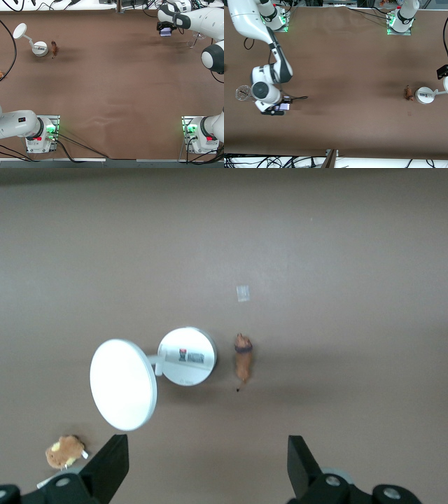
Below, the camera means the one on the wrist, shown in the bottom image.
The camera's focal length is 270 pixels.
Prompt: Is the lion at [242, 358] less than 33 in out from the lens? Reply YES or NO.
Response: YES

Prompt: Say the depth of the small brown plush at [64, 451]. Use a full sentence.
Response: In camera coordinates, the small brown plush at [64, 451] has a depth of 23.6 in.

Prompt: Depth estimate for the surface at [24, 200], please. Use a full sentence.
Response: The z-distance from the camera to the surface at [24, 200] is 22.7 in.

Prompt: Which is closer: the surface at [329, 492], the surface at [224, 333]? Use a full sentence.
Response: Of the surface at [329, 492] and the surface at [224, 333], the one in front from the camera's view is the surface at [329, 492].

